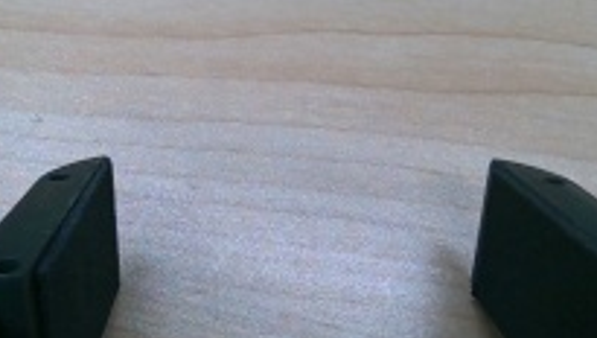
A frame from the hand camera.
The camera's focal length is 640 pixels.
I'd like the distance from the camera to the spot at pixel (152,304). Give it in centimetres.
Estimated at 10.7 cm.
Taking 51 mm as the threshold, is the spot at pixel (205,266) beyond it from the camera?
Yes.
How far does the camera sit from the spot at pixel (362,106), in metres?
0.130 m or so.
